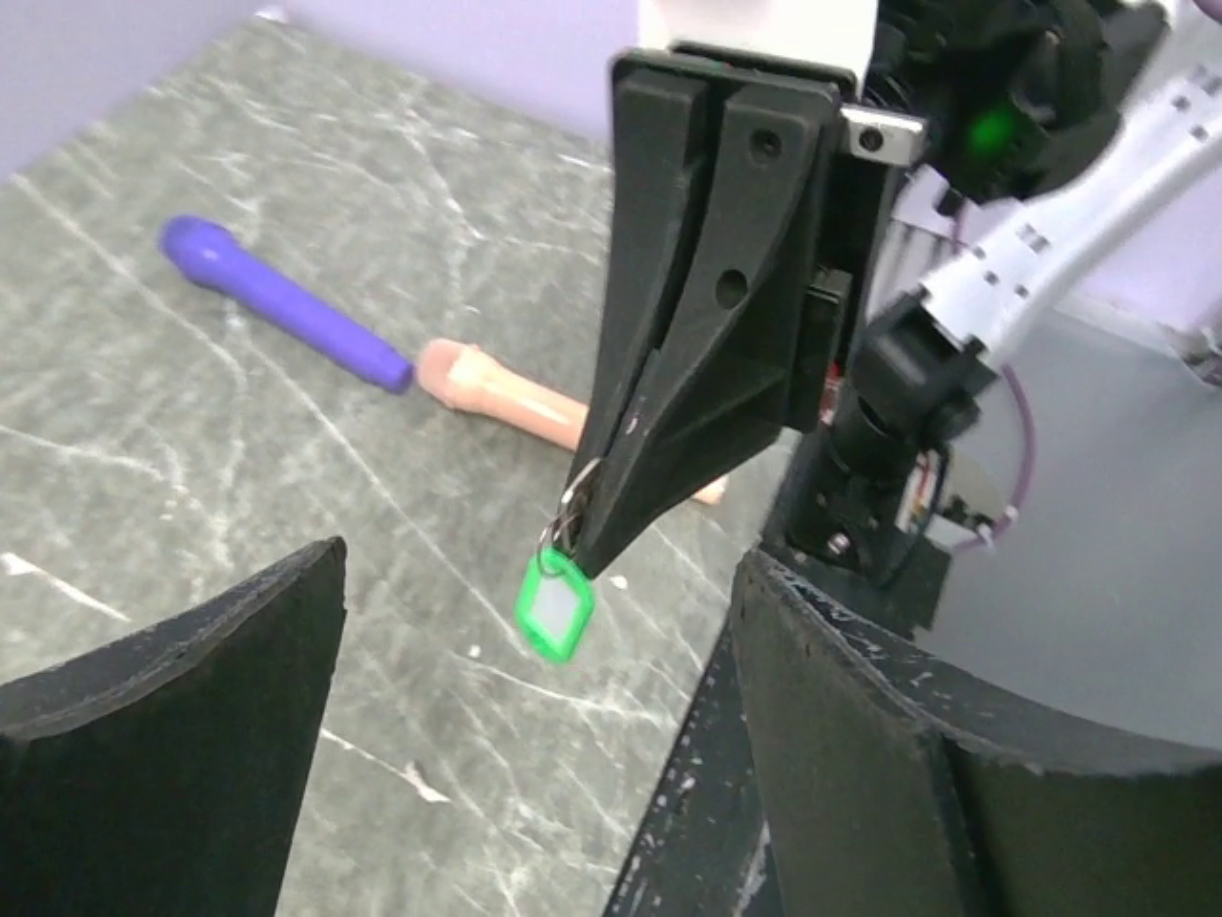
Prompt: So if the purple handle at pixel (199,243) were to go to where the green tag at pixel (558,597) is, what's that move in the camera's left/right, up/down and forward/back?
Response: Right 28.2cm, down 20.5cm and back 40.7cm

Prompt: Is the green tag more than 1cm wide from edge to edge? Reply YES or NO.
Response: YES

